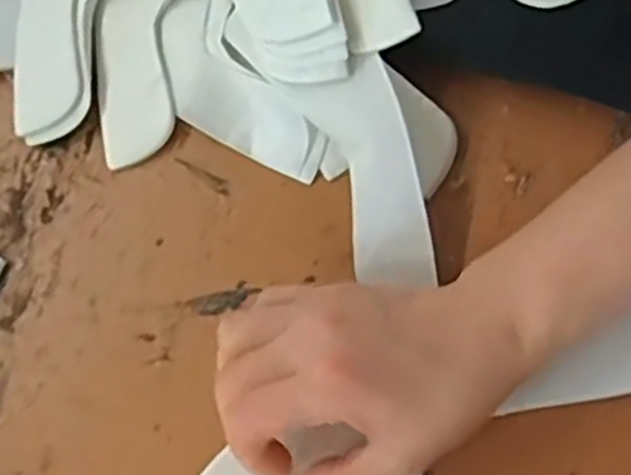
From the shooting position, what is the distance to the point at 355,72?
0.43 metres

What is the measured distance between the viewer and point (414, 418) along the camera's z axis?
1.140 ft

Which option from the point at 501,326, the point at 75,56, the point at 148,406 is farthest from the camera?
the point at 75,56

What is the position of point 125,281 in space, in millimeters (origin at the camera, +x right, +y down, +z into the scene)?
(-97, 21, 447)

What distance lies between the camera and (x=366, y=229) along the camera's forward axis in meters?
0.42

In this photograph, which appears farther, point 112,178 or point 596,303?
point 112,178

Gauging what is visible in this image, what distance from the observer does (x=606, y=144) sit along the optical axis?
0.42 metres

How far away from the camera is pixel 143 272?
0.45m

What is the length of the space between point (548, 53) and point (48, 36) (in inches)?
11.55

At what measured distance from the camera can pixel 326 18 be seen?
413 mm

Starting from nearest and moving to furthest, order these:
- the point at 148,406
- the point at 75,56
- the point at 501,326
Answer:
the point at 501,326, the point at 148,406, the point at 75,56

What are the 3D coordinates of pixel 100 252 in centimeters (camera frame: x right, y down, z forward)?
(-11.1, 0.7, 45.5)

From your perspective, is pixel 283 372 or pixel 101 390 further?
pixel 101 390

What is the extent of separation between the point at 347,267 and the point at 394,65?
10.8 centimetres

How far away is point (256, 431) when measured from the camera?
34.6cm

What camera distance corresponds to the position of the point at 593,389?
381 millimetres

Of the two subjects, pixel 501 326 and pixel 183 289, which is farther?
pixel 183 289

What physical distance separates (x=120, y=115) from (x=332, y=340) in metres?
0.20

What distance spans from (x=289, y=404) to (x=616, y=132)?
22.1 cm

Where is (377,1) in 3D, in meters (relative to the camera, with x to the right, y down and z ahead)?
(0.032, -0.122, 0.419)

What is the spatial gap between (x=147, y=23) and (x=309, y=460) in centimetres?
25.2

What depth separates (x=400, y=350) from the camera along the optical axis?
347 millimetres

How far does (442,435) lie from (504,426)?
5.3 centimetres
